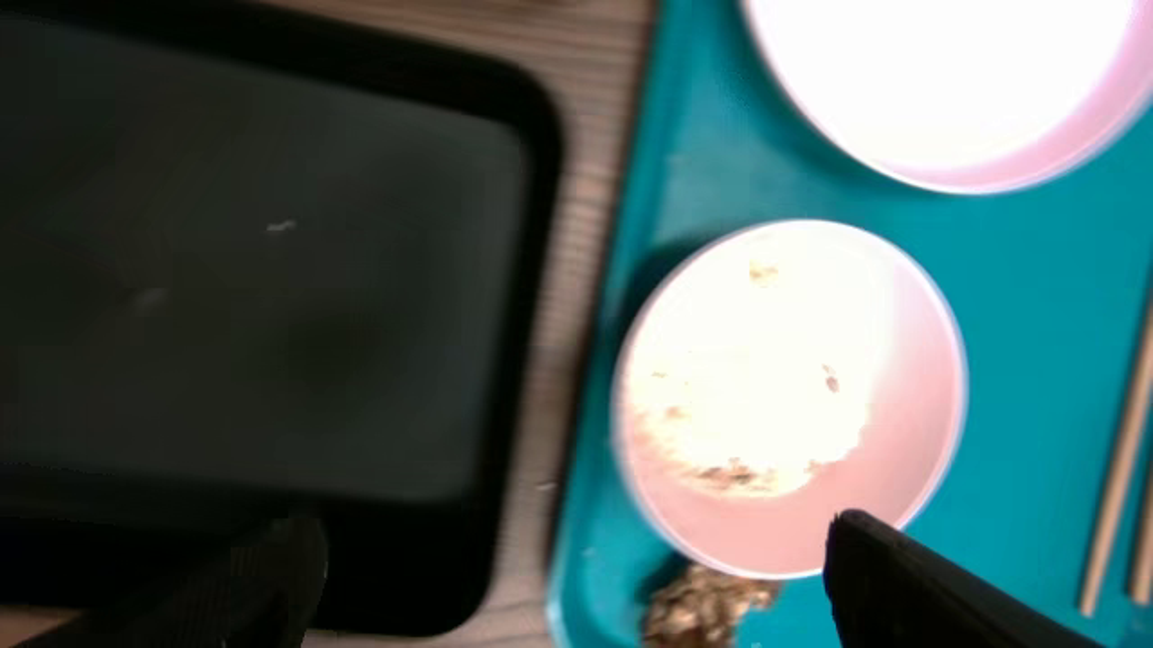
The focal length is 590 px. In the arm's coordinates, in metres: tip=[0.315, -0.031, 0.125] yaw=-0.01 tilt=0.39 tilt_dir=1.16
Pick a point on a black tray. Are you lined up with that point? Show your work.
Black tray: at (281, 170)
Going straight down, the gripper lands at: (522, 381)
Gap right in the image ≈ -0.084 m
Gap up in the image ≈ 0.075 m
Image right, in the arm's axes = (cos(yaw), sin(yaw)) = (cos(-0.01), sin(-0.01)) = (1.000, -0.010)
Image up, in the arm's axes = (-sin(yaw), cos(yaw)) = (0.010, 1.000)
Move = gap right × image right + gap up × image up = -0.084 × (1.000, -0.010) + 0.075 × (0.010, 1.000) = (-0.083, 0.076) m
Goal = tip + move = (0.315, -0.031) + (-0.083, 0.076) = (0.232, 0.045) m
Length of the move = √((-0.083)² + 0.076²) = 0.113 m
Lined up (within 0.02 m)? 0.113 ≥ 0.02, so no
